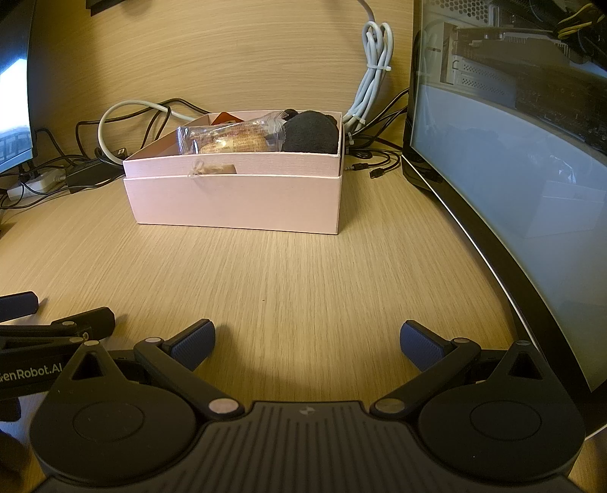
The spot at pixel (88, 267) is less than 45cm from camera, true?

Yes

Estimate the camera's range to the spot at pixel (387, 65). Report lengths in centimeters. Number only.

29.0

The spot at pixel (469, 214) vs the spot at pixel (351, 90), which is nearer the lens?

spot at pixel (469, 214)

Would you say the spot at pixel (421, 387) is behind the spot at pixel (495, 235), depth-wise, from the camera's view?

No

